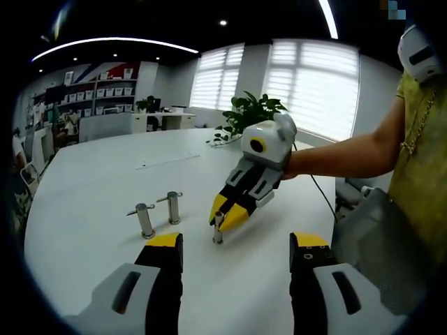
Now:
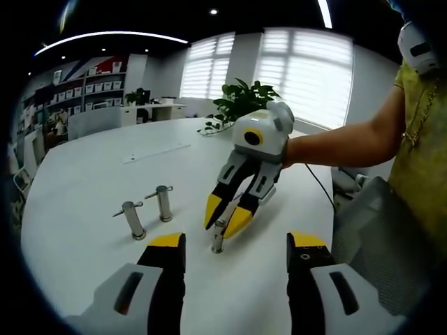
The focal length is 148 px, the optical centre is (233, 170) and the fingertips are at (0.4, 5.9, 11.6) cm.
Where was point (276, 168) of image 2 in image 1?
[277, 174]
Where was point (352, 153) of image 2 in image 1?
[355, 165]
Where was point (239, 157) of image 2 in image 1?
[247, 163]
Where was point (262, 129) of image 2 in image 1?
[266, 138]
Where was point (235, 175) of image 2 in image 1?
[242, 179]
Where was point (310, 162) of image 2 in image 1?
[314, 173]
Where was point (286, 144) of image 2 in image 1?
[289, 153]
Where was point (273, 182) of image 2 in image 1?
[272, 187]
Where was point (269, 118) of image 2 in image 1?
[274, 128]
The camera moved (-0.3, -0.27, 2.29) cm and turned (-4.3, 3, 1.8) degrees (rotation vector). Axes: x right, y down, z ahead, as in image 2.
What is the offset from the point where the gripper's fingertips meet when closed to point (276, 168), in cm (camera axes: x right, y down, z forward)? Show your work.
Same point in image 1: (277, 174)
Lens distortion: small
Corrected for the turn = (277, 174) rotated by (4.3, -3, -1.8) degrees = (269, 162)
Parallax in x = 269 − 276 = -7 px, too small to triangulate
Depth by eye ≈ 21.0 cm
Right of the camera ≈ 6.3 cm
Down from the camera ≈ -0.3 cm
From the fingertips = (right, down, depth) − fingertips = (6.3, -0.3, 21.0) − (0.4, 5.9, 11.6) = (5.9, -6.2, 9.4) cm
If I closed now, would that point be between the fingertips? no
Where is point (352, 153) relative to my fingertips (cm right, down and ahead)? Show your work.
Same point in image 1: (355, 165)
Lens distortion: too large to triangulate
Depth by eye ≈ 21.0 cm
Right of the camera ≈ 22.3 cm
Down from the camera ≈ -3.1 cm
From the fingertips = (right, down, depth) − fingertips = (22.3, -3.1, 21.0) − (0.4, 5.9, 11.6) = (21.9, -9.0, 9.4) cm
If I closed now, would that point be between the fingertips? no
